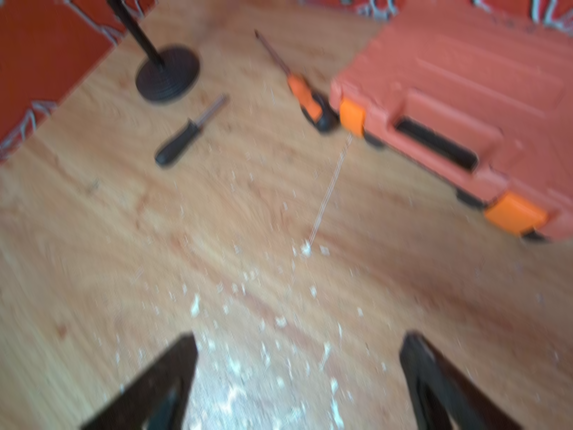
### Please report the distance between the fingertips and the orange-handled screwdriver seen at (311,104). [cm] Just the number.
28

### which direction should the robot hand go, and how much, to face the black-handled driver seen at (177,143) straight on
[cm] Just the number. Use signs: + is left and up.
(+18, +1)

